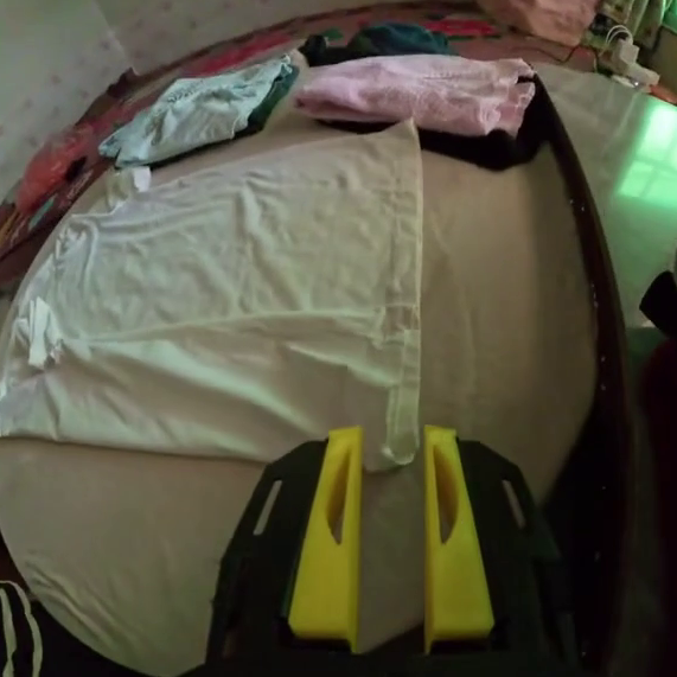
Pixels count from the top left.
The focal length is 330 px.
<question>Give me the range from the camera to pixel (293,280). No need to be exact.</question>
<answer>33 cm</answer>
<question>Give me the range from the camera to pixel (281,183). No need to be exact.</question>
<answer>43 cm</answer>
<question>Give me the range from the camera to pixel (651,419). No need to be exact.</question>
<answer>14 cm</answer>
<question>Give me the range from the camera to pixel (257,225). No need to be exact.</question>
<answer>40 cm</answer>
